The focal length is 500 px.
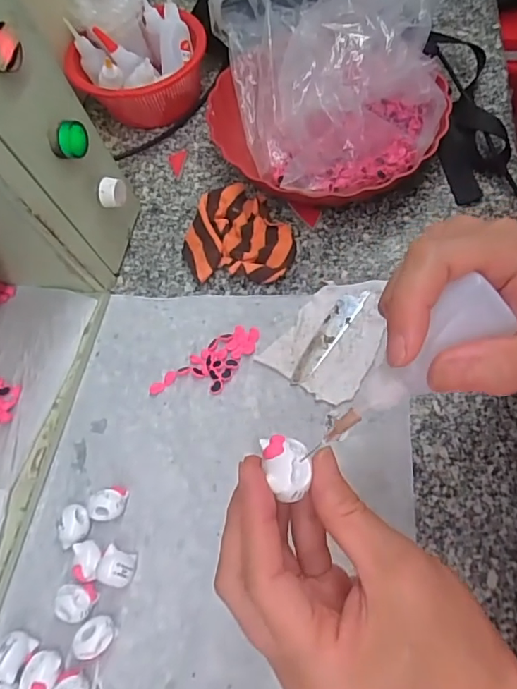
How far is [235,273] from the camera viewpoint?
1.544 ft

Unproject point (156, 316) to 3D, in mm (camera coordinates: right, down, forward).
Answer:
(-91, -31, 475)

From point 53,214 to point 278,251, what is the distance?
0.19m

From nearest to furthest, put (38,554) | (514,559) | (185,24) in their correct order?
(514,559) < (38,554) < (185,24)

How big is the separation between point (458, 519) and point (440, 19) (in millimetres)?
588

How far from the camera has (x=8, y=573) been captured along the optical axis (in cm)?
40.6

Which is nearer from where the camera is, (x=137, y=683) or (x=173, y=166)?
(x=137, y=683)

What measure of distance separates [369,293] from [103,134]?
14.62 inches

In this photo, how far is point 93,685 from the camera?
0.38 metres

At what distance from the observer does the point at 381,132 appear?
1.506 ft

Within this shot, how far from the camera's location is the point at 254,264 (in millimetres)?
465

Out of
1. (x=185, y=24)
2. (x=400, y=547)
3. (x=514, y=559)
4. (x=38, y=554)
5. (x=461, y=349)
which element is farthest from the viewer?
(x=185, y=24)

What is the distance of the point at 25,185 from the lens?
0.36m

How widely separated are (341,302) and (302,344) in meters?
0.05

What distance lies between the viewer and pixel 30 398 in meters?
0.44

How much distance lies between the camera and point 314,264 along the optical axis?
47.0 cm

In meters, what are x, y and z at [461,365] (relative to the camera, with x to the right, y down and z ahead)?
(0.075, 0.007, 0.181)

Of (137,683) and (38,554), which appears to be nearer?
(137,683)

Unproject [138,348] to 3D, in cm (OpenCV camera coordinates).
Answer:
(-10.3, -0.1, 46.5)

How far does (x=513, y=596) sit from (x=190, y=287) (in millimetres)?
351

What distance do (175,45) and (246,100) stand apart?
124mm

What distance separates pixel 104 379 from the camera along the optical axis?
458mm

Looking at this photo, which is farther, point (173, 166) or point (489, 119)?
point (173, 166)
